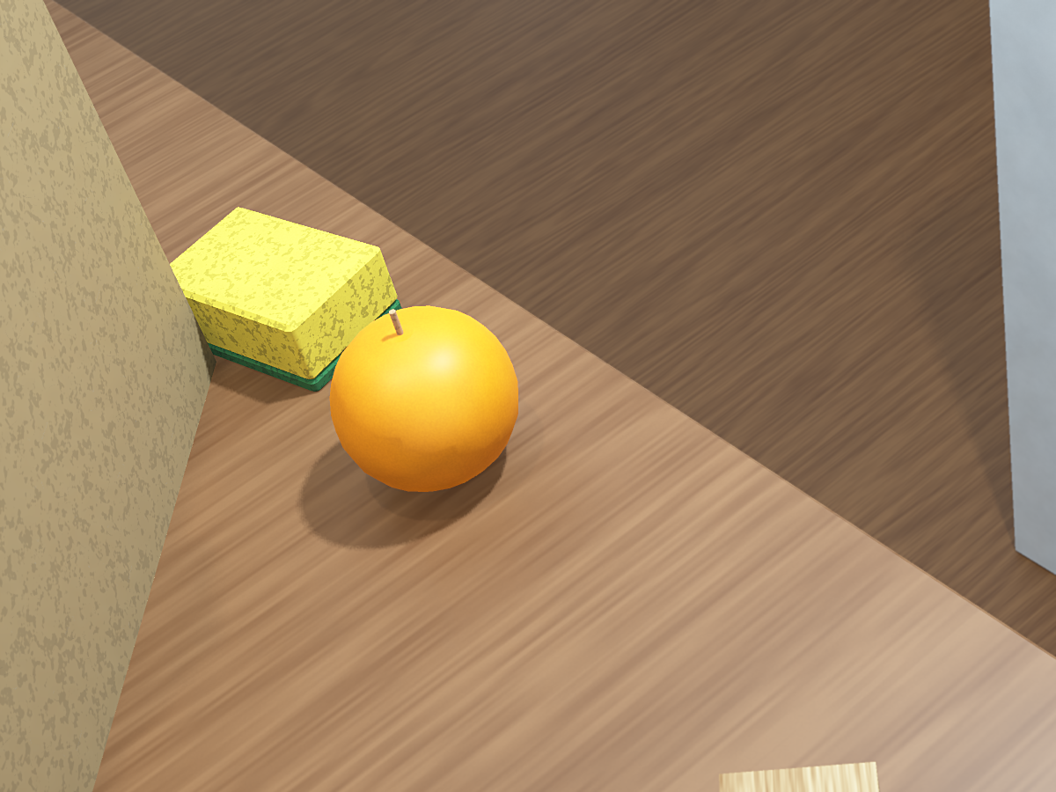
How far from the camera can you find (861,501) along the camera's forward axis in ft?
5.406

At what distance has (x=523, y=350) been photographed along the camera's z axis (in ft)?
2.124

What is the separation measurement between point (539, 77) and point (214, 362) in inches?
71.78

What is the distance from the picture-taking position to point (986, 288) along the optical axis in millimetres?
1846

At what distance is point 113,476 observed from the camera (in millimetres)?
578

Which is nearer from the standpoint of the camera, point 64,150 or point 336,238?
point 64,150

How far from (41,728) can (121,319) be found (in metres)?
0.168

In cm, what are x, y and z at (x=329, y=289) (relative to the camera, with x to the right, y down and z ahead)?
(-8.1, -4.4, 64.9)

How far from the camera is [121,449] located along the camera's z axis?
587mm

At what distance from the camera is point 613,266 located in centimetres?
204.4

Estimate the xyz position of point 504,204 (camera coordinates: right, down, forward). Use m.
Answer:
(-0.032, -0.266, 2.207)

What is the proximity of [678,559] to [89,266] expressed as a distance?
0.240 m

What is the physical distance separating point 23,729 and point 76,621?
2.00 inches

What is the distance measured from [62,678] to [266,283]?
20.4 centimetres

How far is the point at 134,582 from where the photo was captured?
581 millimetres

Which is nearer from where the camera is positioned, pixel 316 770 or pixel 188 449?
pixel 316 770

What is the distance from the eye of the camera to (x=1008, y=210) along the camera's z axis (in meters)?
1.275

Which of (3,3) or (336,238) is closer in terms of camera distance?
(3,3)

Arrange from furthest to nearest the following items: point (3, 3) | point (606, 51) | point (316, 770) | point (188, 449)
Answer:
point (606, 51)
point (188, 449)
point (3, 3)
point (316, 770)

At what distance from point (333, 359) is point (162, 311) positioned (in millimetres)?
72

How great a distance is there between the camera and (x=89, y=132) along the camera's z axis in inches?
23.58

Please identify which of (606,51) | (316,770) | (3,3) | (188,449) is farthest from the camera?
(606,51)

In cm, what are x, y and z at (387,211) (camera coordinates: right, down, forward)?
(-20.0, -26.3, 226.4)
